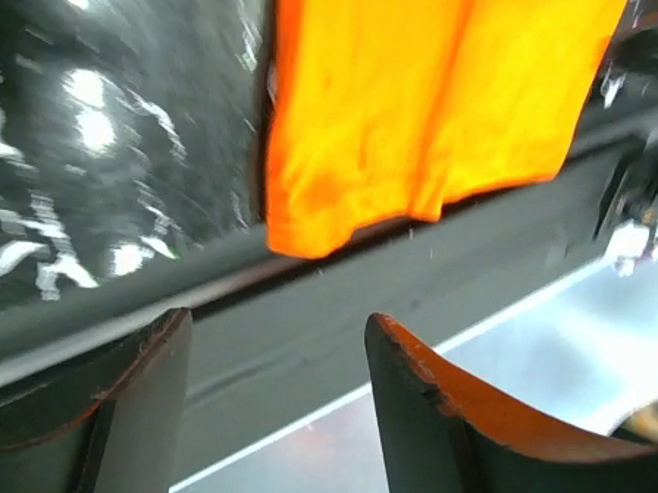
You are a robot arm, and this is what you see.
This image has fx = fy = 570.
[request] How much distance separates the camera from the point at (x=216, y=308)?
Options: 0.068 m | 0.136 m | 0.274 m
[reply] 0.274 m
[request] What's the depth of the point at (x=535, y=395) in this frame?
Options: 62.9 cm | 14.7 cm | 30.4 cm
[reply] 62.9 cm
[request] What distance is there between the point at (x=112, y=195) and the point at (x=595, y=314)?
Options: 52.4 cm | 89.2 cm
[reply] 52.4 cm
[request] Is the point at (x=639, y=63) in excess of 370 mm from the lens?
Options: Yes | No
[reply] No
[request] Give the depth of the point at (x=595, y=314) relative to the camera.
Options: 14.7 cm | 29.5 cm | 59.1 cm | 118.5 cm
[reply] 59.1 cm
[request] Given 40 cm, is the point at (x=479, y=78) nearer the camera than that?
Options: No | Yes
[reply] Yes
